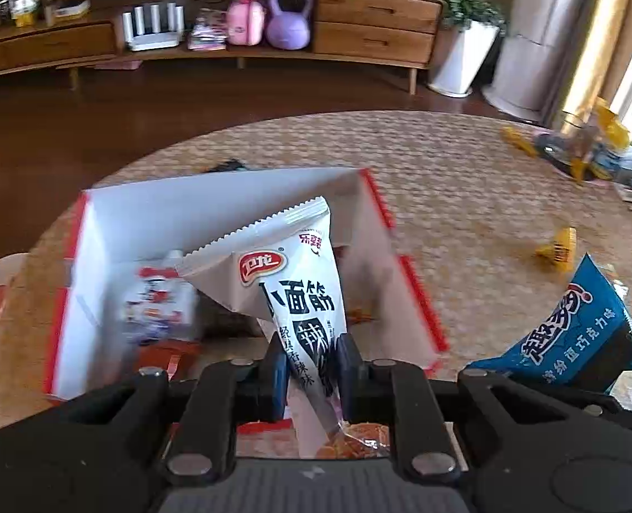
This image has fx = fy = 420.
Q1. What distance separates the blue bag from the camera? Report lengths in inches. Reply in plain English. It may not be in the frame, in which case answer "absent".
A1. Somewhere near 5.8 inches.

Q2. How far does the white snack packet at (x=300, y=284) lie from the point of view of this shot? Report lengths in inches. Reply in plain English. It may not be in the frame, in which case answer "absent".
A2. The white snack packet at (x=300, y=284) sits about 5.9 inches away.

